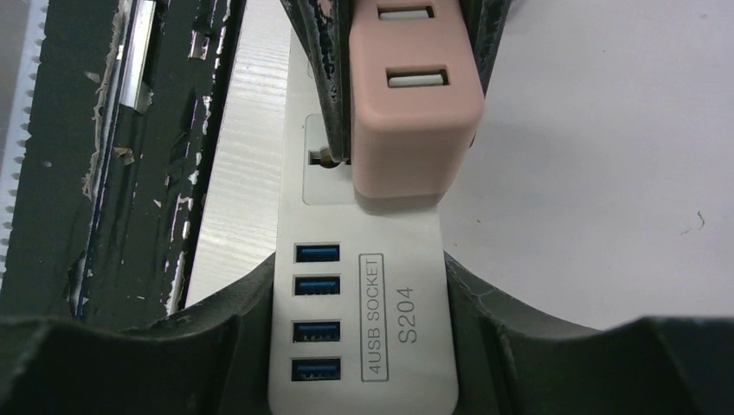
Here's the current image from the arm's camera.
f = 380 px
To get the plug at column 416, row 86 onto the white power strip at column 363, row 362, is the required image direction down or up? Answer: down
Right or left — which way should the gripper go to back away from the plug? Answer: left
